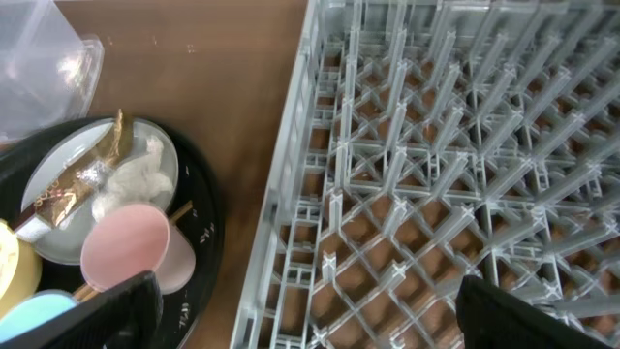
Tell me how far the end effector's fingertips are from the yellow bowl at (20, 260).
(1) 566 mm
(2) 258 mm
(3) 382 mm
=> (3) 382 mm
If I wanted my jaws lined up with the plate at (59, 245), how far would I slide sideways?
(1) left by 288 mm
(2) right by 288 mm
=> (1) left by 288 mm
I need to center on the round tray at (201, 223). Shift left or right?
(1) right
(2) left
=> (2) left
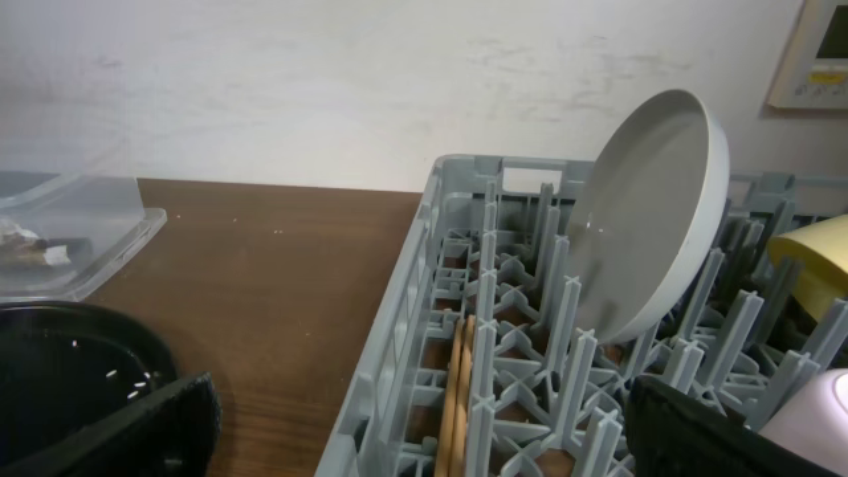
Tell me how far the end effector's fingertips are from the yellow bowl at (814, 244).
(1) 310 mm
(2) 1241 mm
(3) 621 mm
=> (1) 310 mm
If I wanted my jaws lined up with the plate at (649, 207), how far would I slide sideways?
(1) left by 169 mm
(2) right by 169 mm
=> (2) right by 169 mm
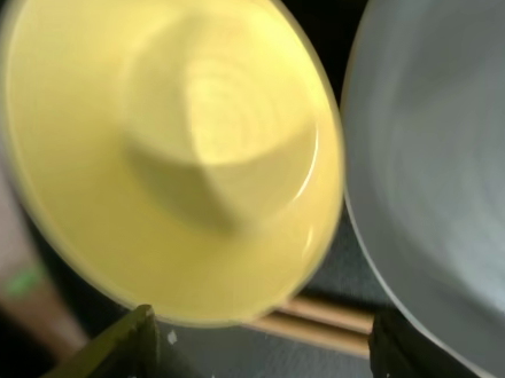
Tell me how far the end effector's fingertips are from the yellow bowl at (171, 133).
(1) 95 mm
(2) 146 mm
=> (1) 95 mm
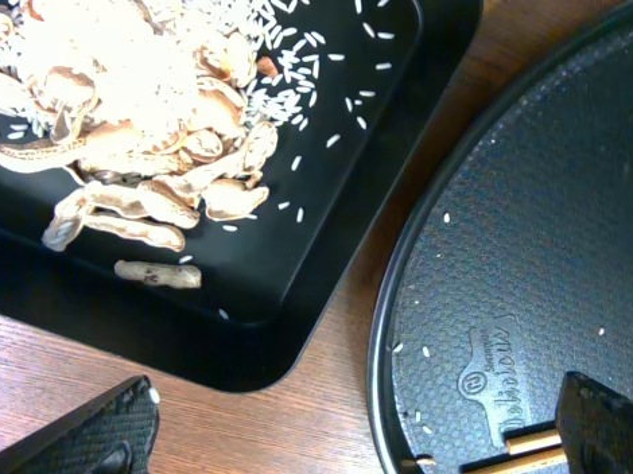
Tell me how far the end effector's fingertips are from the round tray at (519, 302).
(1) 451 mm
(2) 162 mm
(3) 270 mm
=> (2) 162 mm
